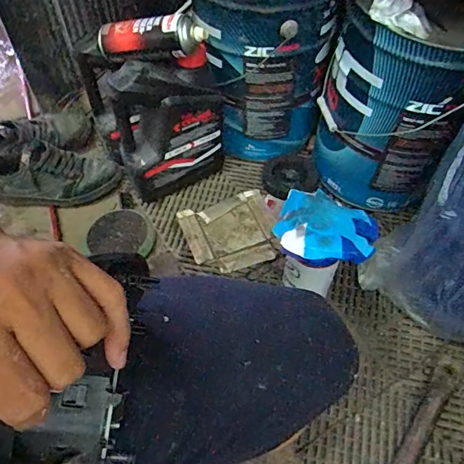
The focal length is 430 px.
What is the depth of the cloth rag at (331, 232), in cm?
62.4
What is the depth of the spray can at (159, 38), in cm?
72.5
